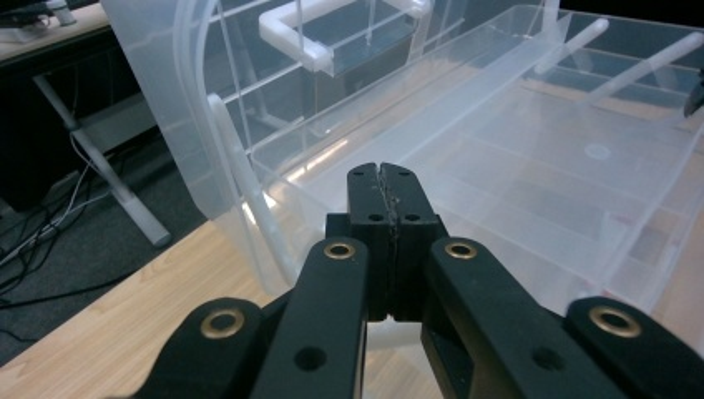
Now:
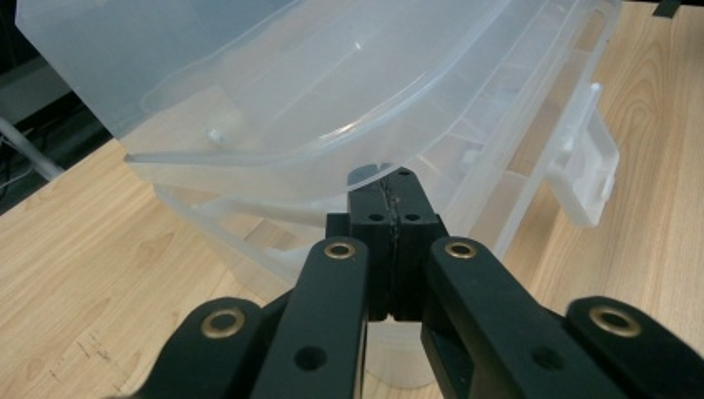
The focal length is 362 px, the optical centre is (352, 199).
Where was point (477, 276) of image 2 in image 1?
on the gripper
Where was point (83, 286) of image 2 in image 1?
hidden
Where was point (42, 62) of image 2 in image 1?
[139, 98]
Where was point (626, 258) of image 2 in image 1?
out of view
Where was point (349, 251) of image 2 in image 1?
on the gripper
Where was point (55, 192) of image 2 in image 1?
[167, 265]
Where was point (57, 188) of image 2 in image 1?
[168, 262]
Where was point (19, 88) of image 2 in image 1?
[113, 122]
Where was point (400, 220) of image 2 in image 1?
on the gripper
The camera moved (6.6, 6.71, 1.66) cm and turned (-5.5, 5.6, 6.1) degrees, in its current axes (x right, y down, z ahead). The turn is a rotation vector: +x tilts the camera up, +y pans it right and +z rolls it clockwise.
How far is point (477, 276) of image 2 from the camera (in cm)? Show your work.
In image 1: it moves with the camera, so can't triangulate
Depth by eye ≈ 6.7 cm
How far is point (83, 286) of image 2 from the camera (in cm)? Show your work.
In image 1: hidden, so can't triangulate
Depth by eye ≈ 28.2 cm
